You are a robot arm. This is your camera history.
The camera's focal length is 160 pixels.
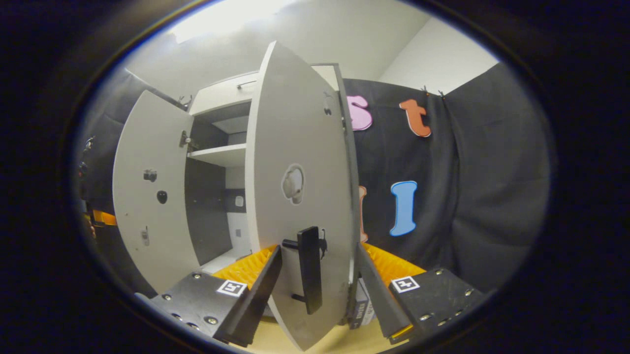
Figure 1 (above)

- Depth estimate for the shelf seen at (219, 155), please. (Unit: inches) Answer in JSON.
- {"answer_in": 17.7}
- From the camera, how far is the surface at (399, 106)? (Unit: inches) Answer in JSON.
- {"answer_in": 28.1}
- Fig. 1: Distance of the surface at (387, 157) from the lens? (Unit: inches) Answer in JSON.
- {"answer_in": 28.0}
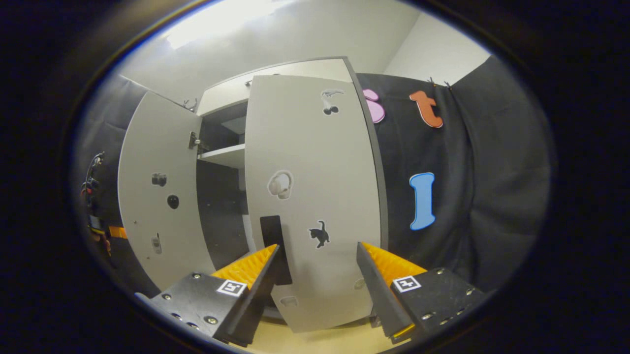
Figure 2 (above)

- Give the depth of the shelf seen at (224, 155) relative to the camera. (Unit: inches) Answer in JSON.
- {"answer_in": 17.0}
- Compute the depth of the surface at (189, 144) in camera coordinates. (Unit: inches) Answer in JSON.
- {"answer_in": 14.1}
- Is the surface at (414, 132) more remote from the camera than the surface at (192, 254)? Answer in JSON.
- {"answer": true}
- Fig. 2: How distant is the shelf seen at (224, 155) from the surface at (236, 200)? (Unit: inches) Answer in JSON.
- {"answer_in": 10.4}
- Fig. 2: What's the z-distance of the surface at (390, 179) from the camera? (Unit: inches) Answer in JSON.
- {"answer_in": 26.7}
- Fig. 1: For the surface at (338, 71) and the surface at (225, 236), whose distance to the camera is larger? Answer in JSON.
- {"answer": "surface at (225, 236)"}
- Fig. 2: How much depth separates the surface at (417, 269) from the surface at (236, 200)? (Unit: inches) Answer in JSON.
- {"answer_in": 20.9}
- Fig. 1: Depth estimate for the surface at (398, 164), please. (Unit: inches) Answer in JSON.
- {"answer_in": 27.8}
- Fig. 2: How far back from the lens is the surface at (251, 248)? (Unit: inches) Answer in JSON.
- {"answer_in": 24.4}
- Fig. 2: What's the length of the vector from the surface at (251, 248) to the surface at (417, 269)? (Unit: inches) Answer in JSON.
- {"answer_in": 28.0}
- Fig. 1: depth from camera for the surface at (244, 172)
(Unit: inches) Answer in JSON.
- {"answer_in": 25.7}
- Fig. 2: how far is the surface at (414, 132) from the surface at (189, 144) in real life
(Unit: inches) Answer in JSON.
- {"answer_in": 37.0}
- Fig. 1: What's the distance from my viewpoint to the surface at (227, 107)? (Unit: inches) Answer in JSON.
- {"answer_in": 16.0}
